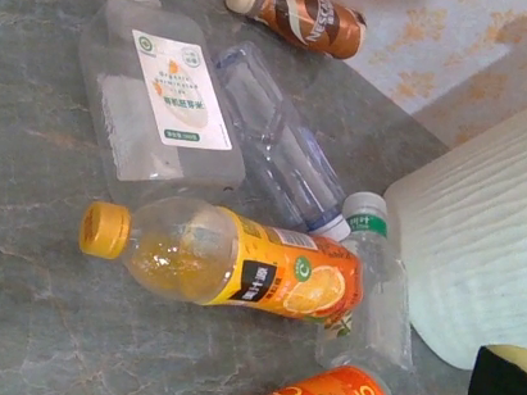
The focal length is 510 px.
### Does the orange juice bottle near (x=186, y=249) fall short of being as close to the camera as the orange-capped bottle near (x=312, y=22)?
no

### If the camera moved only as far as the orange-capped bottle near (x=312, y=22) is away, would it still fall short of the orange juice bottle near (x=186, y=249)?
no

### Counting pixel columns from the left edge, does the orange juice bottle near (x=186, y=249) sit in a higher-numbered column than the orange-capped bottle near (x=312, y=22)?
no

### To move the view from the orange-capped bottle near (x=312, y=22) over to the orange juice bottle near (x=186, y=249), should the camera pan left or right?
left

